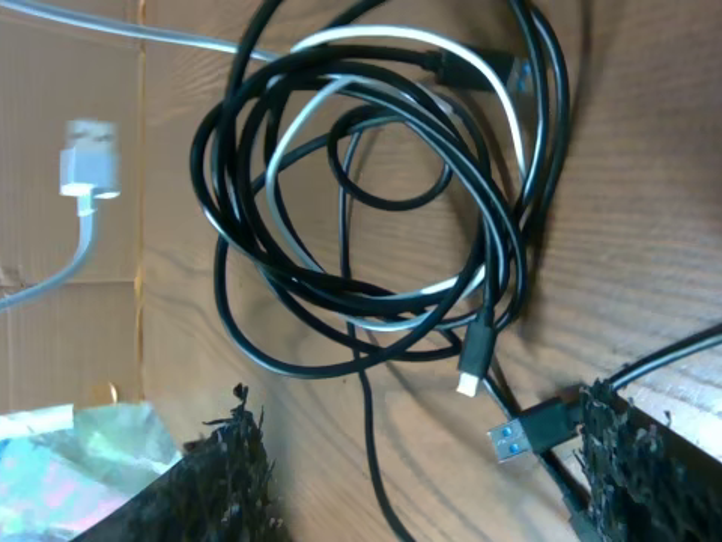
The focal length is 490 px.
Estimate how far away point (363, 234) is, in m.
0.284
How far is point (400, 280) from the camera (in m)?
0.257
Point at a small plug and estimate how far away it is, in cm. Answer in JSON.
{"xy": [479, 337], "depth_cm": 18.2}
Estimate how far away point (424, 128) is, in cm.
17.2
